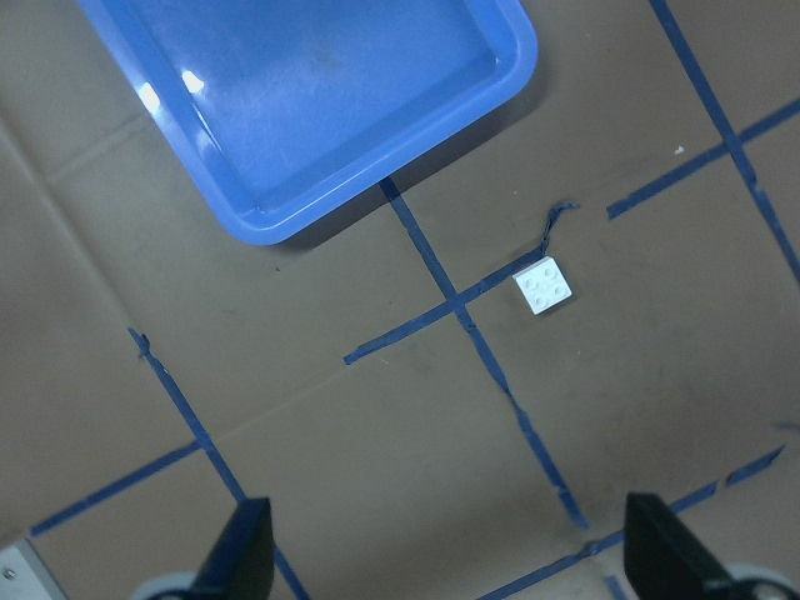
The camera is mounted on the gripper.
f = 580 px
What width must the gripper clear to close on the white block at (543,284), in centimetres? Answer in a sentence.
From the image, the width of the white block at (543,284) is estimated at 3 cm.
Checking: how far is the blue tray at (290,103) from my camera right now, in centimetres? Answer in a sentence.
The distance between the lens and the blue tray at (290,103) is 45 cm.
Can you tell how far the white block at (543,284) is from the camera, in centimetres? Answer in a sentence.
The estimated depth of the white block at (543,284) from the camera is 44 cm.
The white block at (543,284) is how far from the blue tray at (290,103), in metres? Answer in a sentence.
The Euclidean distance from the blue tray at (290,103) to the white block at (543,284) measures 0.24 m.
